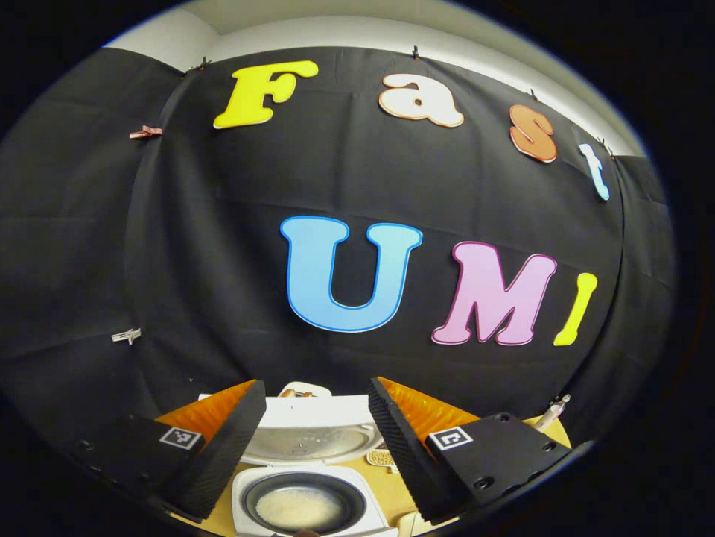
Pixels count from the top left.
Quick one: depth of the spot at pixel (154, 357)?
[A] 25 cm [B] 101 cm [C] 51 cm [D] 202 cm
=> C
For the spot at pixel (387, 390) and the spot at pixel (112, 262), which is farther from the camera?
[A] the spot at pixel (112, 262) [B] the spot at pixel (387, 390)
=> A
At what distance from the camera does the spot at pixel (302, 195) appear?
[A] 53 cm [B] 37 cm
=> A
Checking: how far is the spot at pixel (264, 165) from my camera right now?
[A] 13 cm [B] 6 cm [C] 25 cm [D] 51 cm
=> D
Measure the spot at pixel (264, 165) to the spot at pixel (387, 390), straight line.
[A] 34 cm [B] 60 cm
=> B
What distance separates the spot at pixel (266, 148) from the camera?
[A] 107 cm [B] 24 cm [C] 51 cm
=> C
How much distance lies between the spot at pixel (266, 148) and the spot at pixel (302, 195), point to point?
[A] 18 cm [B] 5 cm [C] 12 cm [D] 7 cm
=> A
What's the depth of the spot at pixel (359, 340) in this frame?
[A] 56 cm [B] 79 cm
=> A
